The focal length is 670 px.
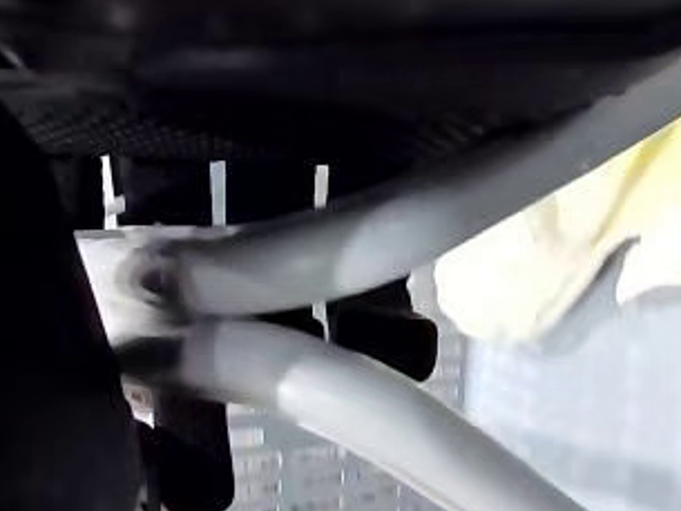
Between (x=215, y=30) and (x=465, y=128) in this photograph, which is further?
(x=465, y=128)

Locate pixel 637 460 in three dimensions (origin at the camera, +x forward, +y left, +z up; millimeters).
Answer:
(302, -127, -88)

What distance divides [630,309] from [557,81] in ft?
0.88

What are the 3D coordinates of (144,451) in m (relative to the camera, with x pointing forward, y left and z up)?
(0.084, 0.025, -0.025)

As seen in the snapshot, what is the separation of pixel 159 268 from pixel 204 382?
14 millimetres

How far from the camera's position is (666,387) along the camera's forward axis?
294 mm

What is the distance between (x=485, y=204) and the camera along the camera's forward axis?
0.269 feet

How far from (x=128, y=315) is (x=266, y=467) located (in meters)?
0.24

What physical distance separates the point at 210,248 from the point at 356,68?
0.03 metres

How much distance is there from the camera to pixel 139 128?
6.3 cm

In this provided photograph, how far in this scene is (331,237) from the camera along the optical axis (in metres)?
0.08

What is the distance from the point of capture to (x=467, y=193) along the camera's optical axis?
0.265ft

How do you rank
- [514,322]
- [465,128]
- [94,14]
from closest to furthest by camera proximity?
[94,14]
[465,128]
[514,322]

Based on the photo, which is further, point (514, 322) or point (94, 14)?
point (514, 322)

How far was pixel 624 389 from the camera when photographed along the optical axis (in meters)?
0.31

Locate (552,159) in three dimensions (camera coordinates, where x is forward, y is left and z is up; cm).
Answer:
(8.1, -2.4, 1.1)

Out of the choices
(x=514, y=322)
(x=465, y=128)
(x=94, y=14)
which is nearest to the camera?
(x=94, y=14)

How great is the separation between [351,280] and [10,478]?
0.141 feet

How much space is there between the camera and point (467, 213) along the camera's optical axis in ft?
0.27

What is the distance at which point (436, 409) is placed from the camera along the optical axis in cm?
7.7

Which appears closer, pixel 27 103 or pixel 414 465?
pixel 27 103

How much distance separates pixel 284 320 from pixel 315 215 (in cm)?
1.5

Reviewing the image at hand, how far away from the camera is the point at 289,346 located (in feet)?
0.26
